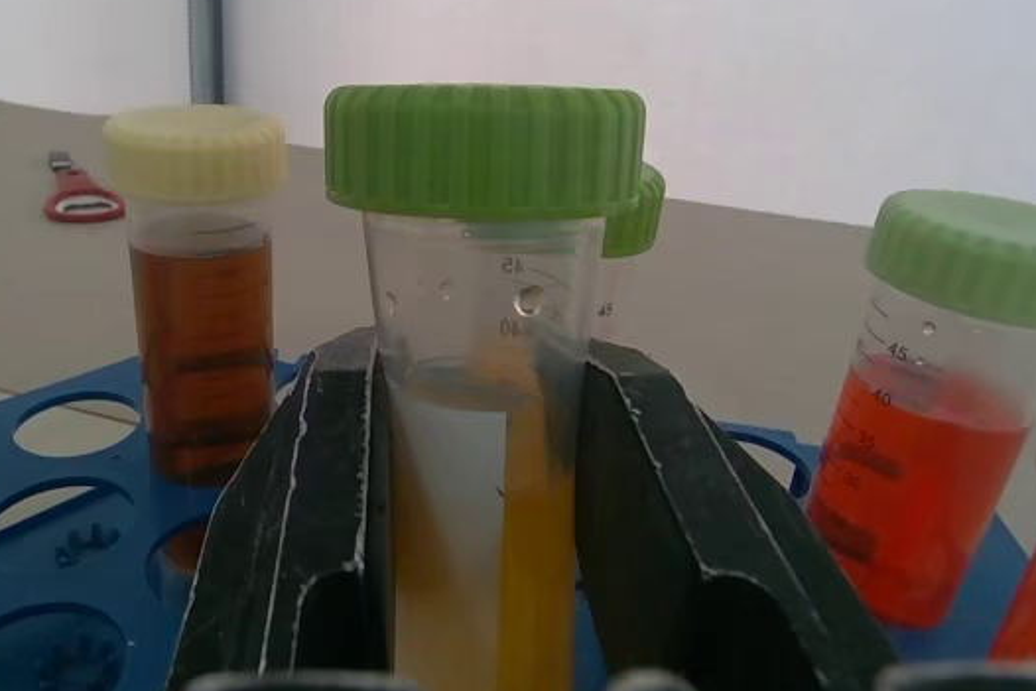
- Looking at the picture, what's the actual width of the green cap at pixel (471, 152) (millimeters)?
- Around 12 millimeters, I'd say.
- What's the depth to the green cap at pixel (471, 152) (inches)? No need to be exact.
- Maybe 3 inches.
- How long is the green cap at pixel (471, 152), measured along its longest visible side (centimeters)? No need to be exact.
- 3 centimeters.
